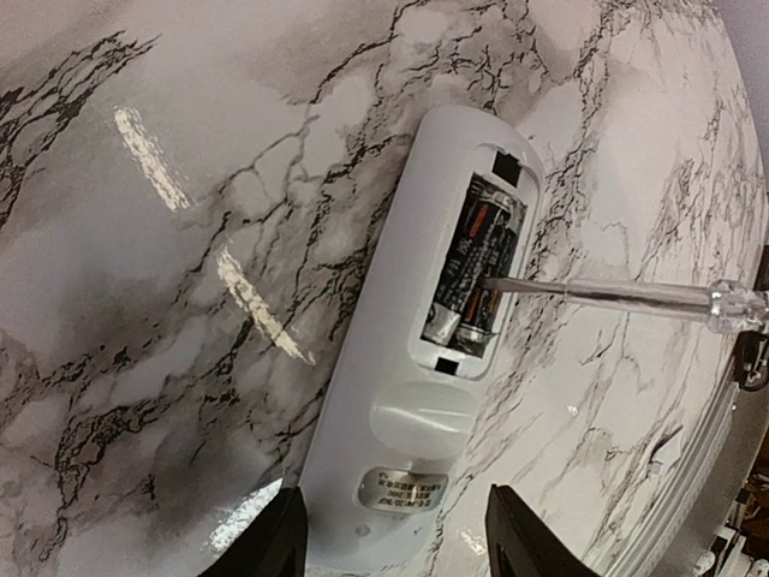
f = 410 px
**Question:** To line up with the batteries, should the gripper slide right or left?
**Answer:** Right

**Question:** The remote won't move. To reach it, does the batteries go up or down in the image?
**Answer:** Down

